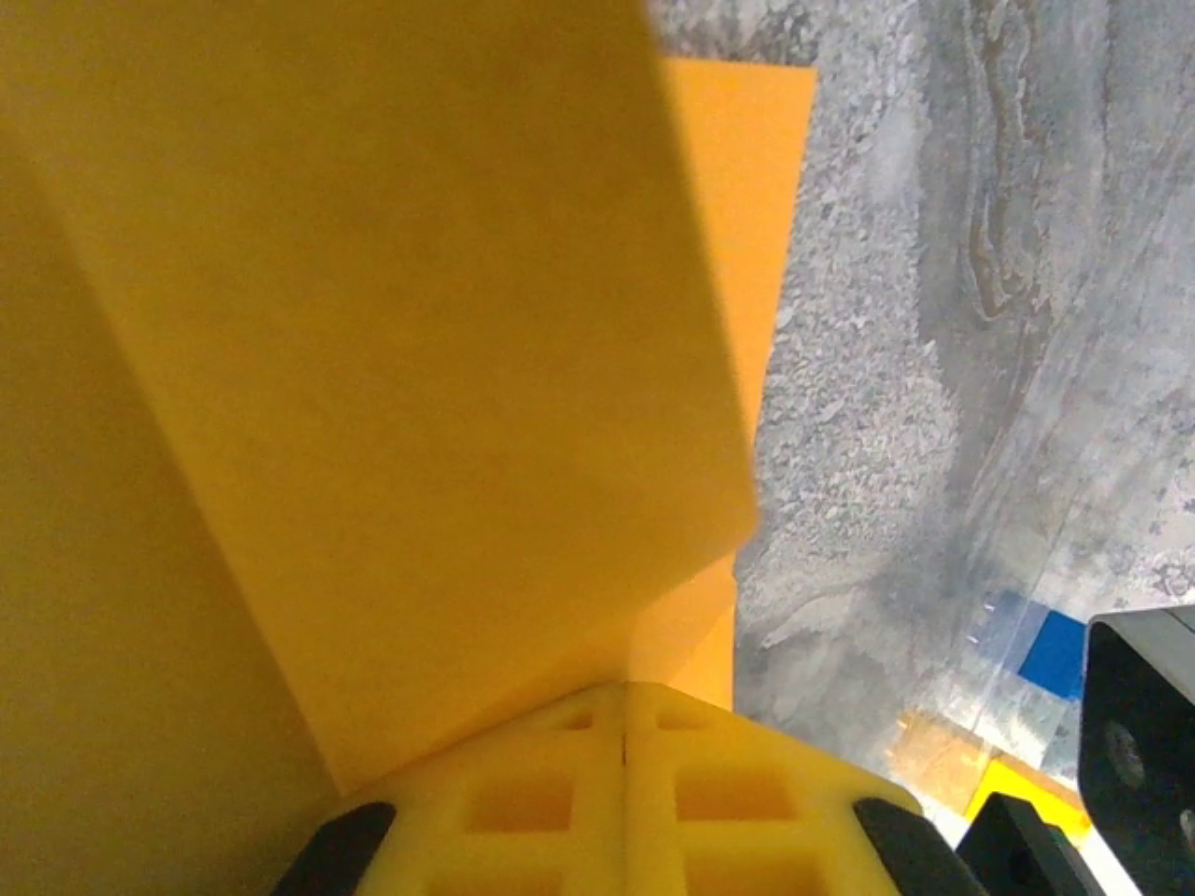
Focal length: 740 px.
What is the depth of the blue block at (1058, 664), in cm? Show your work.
Physical size ≈ 3.0 cm
Opposite edges: (1046, 689), (1078, 624)
Size in the image = √((1078 − 1046)² + (689 − 624)²) = 72 px
Distance from the camera = focal length × physical size / size in the image = 740 × 3.0 / 72 = 30.8 cm
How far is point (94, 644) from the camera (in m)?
0.047
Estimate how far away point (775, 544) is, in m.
0.110
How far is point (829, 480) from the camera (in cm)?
11.4
